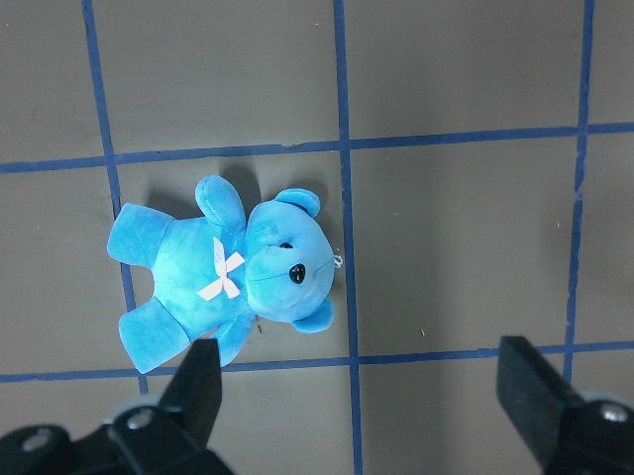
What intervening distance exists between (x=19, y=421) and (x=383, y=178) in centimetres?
47.9

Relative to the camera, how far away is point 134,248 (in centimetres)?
42.0

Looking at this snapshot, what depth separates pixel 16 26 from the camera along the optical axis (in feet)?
1.462

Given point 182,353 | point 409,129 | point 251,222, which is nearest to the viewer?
point 251,222

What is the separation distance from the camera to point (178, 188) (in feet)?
1.533

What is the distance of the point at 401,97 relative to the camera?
45.6 cm

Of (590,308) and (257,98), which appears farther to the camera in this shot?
(590,308)

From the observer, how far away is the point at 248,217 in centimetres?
46.9

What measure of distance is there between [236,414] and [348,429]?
12.4 centimetres

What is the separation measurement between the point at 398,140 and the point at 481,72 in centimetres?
10.4

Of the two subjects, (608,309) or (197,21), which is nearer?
(197,21)

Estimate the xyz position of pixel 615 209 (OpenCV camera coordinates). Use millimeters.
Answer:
(306, -28, 475)

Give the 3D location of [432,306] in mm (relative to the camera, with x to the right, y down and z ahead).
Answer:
(118, 74, 487)

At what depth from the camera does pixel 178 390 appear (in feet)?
0.380

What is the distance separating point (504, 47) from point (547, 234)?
0.194 m

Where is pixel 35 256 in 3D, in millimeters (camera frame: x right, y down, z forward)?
(-299, 21, 478)

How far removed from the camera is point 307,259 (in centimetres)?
41.4

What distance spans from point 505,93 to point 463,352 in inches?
10.74

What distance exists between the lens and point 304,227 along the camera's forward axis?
16.77 inches

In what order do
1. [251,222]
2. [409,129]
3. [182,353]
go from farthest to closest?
1. [182,353]
2. [409,129]
3. [251,222]

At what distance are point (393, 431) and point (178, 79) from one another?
435 millimetres

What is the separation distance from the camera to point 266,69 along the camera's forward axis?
0.452 metres

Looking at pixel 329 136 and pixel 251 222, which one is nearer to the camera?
pixel 251 222
